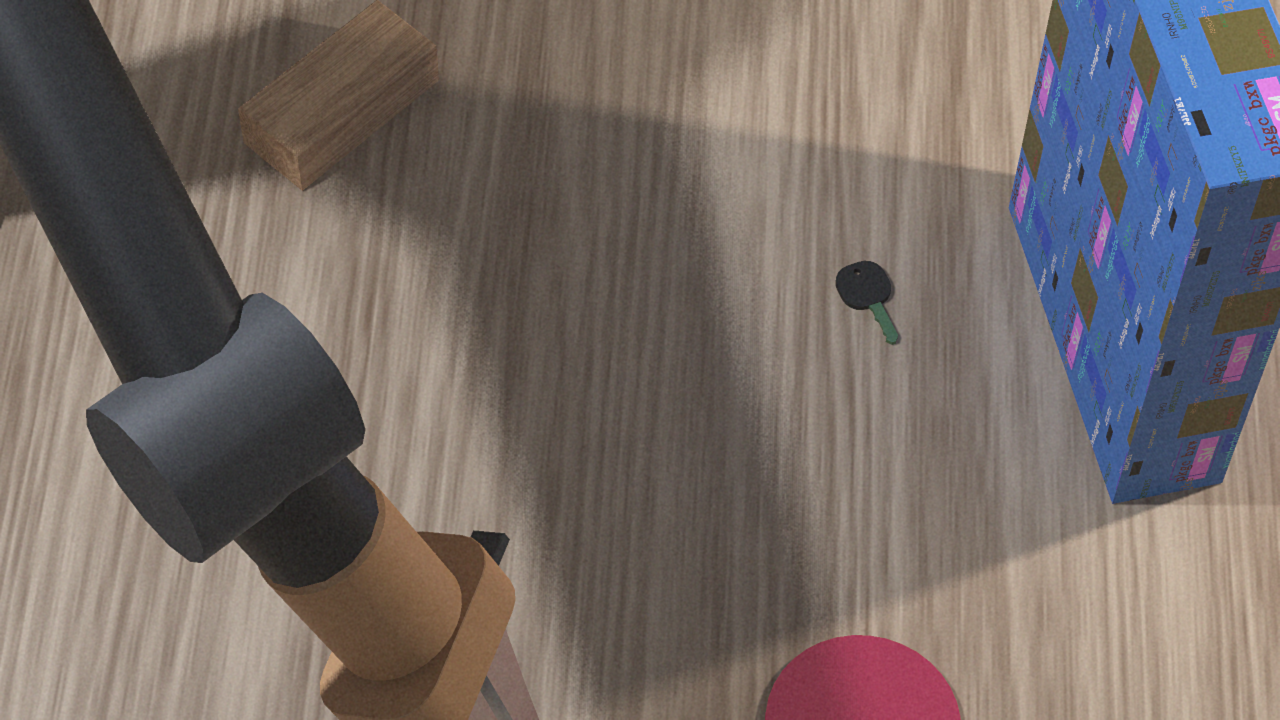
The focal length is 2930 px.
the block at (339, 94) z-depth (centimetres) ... 161
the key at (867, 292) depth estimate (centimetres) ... 158
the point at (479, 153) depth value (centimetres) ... 163
